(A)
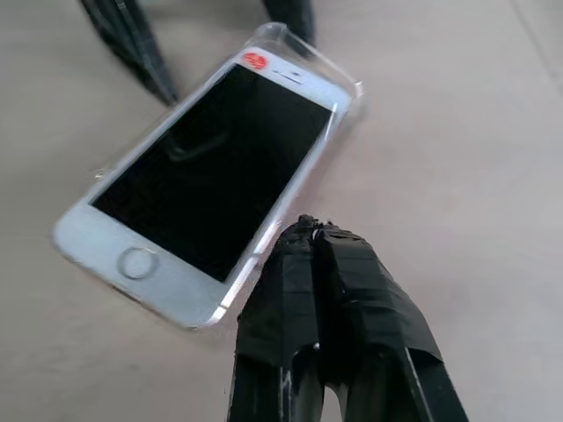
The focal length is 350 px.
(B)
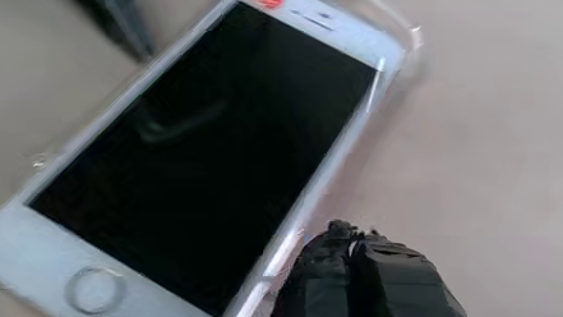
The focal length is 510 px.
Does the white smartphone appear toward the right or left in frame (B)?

left

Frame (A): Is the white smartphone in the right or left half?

left

